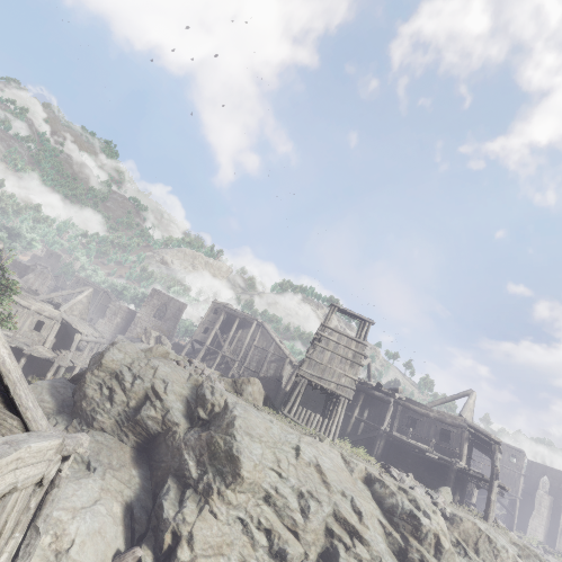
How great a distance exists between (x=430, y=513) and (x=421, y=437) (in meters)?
10.5

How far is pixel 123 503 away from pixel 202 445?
11.4ft

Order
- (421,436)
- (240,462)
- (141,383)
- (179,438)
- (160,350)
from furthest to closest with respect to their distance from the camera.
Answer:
(421,436), (160,350), (141,383), (179,438), (240,462)

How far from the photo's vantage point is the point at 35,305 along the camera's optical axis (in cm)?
2873

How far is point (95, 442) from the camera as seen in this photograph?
15.3 metres

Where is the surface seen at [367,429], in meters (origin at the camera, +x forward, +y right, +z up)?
(30.06, 6.87, -12.02)

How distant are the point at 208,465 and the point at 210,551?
271 cm

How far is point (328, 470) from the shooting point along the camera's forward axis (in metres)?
15.9

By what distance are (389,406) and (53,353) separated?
88.7 ft

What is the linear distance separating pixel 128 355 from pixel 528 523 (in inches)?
2712

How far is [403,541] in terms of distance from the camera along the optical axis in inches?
614

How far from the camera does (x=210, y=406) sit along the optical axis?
53.3ft

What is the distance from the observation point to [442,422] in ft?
92.9

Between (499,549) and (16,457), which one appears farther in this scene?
(499,549)

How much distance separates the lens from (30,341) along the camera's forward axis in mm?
28014

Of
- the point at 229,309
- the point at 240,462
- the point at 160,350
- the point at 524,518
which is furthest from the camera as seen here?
the point at 524,518

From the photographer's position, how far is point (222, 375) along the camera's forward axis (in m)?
26.8

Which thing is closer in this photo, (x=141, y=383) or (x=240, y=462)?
(x=240, y=462)

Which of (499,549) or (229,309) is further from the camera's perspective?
(229,309)

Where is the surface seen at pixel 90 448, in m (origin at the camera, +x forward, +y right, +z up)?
(14.86, -8.02, -7.06)

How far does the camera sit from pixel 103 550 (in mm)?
11361

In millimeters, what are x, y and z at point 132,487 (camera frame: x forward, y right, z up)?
(14191, -5930, -8176)

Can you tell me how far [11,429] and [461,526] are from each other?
19.7 meters
